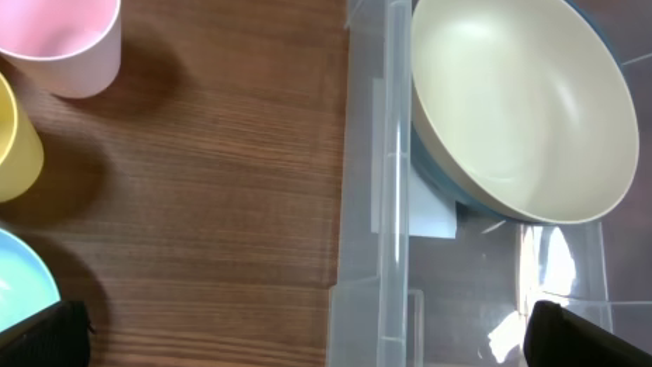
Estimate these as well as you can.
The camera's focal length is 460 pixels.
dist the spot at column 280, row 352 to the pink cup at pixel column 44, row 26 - 268 millimetres
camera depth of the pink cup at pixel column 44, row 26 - 290 millimetres
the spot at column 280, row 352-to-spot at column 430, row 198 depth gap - 51 millimetres
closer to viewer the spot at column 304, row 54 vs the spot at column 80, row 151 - The spot at column 80, row 151
